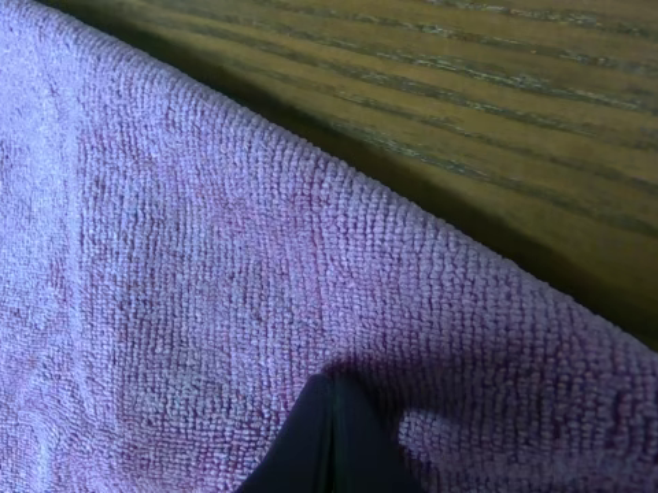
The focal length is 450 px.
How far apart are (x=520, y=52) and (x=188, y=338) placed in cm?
9.9

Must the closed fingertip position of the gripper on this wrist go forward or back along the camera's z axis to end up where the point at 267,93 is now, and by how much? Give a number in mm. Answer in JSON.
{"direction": "forward", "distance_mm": 18}

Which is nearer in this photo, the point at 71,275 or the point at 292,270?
the point at 292,270

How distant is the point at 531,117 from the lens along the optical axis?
0.090 metres

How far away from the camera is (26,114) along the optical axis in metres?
0.131

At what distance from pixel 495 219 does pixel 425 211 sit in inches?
0.60

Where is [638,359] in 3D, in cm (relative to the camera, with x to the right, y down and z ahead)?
(5.1, 1.9, 7.3)

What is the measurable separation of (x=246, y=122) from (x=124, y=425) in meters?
0.082

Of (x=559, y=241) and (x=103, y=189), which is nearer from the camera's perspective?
(x=559, y=241)

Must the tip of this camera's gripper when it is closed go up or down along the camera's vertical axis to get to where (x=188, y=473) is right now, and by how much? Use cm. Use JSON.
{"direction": "down", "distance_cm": 2.0}

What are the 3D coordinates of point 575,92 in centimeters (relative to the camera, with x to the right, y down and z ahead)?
(4.9, -3.1, 8.7)

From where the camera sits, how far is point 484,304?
8.0cm

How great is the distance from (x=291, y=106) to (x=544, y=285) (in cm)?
7.1

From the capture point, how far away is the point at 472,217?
9.3cm

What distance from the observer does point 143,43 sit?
12.9 centimetres

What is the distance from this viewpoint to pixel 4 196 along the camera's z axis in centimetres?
13.5

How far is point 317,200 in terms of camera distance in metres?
0.094

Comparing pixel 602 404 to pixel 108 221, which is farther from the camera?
pixel 108 221

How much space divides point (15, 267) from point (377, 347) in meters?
0.114

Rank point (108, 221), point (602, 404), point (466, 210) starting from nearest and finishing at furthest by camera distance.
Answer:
point (602, 404)
point (466, 210)
point (108, 221)

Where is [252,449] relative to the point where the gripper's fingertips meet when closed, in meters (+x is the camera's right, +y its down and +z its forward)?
(-0.017, 0.012, 0.006)

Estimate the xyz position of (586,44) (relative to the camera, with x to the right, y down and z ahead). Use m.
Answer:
(0.051, -0.040, 0.087)

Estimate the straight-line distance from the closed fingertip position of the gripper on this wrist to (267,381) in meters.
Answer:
0.015

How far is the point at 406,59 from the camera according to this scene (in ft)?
0.328

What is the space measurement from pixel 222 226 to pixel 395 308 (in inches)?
1.83

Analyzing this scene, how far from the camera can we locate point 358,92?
10.4cm

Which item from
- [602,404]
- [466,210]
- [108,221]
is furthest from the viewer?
[108,221]
